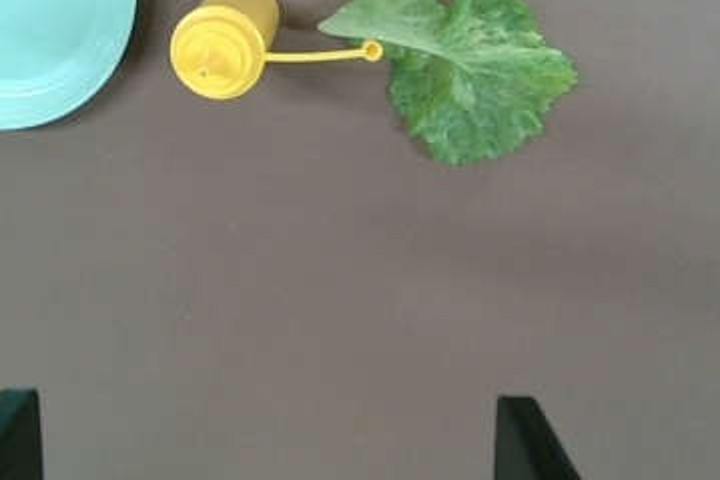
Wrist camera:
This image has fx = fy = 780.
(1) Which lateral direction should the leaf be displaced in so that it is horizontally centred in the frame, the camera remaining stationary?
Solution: Left
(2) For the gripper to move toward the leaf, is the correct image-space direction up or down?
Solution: Up
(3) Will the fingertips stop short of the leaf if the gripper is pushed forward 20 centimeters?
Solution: Yes
